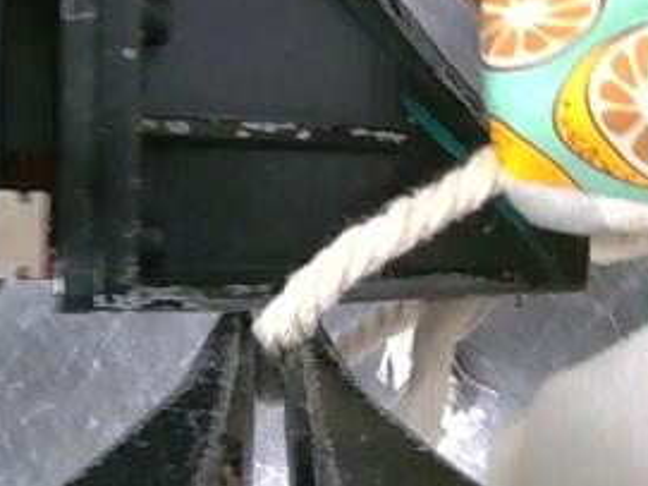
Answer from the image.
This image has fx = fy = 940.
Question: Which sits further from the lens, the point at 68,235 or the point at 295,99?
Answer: the point at 295,99

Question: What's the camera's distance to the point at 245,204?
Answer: 13.3 centimetres

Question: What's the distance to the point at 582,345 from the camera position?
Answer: 23.1 centimetres

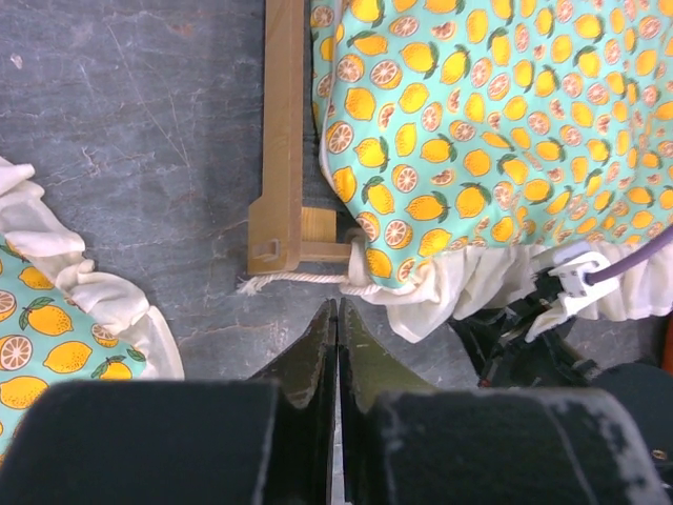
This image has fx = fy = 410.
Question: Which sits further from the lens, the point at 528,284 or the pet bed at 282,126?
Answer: the point at 528,284

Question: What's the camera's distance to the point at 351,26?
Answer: 27.7 centimetres

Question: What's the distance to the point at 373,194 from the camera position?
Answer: 27.2 centimetres

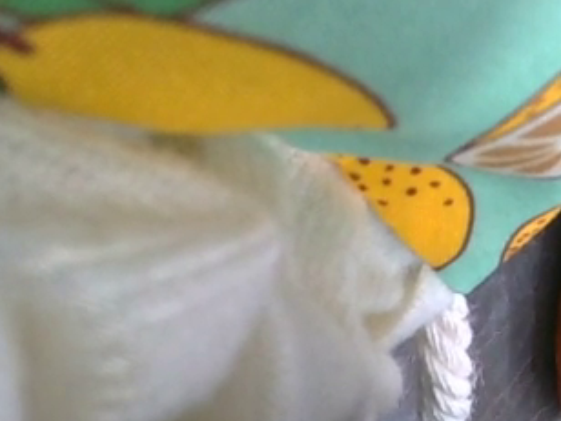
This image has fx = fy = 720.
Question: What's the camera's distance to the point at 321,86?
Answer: 6.7 centimetres

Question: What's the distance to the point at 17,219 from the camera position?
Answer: 6.2 centimetres

